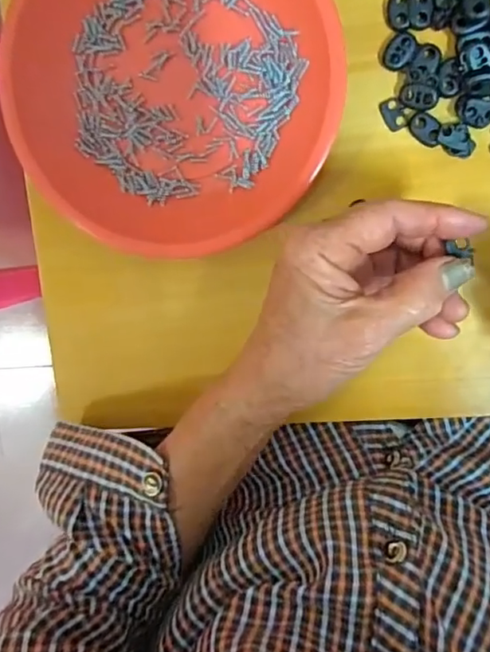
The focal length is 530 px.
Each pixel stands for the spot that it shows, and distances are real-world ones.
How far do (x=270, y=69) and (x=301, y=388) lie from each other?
0.185 metres

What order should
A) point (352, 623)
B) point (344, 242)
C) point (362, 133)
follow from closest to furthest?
point (344, 242) < point (352, 623) < point (362, 133)

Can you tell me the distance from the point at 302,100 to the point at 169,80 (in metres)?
0.083

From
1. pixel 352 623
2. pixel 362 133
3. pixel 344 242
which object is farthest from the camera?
pixel 362 133

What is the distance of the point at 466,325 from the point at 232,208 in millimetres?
156

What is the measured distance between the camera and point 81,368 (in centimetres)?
37.2

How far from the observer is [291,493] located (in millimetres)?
349

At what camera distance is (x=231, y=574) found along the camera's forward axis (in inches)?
11.92

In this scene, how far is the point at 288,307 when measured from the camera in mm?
243

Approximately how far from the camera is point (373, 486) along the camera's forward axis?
0.299 meters

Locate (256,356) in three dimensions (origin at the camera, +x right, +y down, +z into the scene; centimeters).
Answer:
(0.6, 1.4, 25.5)

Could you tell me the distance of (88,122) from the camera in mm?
326

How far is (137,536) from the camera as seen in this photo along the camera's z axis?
1.016 ft

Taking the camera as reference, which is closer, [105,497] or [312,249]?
[312,249]

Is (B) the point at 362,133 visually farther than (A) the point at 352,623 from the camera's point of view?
Yes

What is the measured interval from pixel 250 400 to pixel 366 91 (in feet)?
0.611

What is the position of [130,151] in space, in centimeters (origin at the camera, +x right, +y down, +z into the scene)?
(-7.0, -10.8, 32.5)

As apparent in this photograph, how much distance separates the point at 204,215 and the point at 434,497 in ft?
0.707

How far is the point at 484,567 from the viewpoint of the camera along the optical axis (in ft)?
0.919

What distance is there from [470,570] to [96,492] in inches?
7.97

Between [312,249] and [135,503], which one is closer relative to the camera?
[312,249]

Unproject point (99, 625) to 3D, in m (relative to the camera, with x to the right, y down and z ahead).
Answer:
(-0.076, 0.157, 0.309)

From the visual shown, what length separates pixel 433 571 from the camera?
277mm
